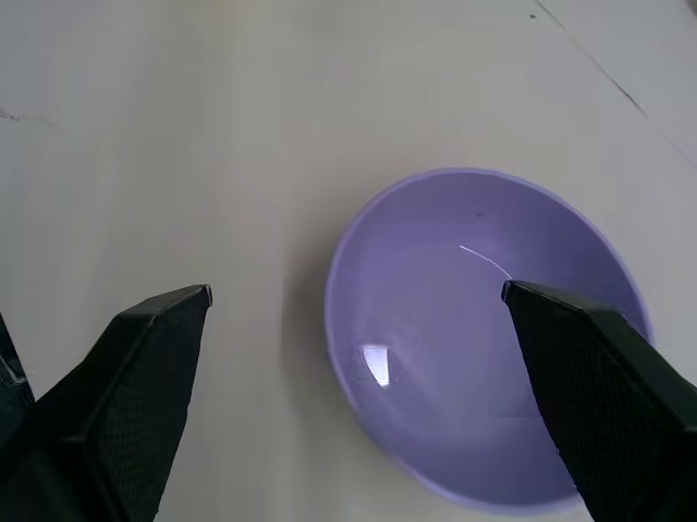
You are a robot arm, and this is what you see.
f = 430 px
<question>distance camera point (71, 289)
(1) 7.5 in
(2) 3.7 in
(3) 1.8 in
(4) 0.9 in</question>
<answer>1</answer>
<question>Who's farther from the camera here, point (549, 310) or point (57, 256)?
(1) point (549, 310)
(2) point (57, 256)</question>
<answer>2</answer>
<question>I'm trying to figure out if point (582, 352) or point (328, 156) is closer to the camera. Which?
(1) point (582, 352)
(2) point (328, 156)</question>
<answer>1</answer>
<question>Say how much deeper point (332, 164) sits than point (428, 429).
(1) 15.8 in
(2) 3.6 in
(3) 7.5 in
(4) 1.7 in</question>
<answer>4</answer>
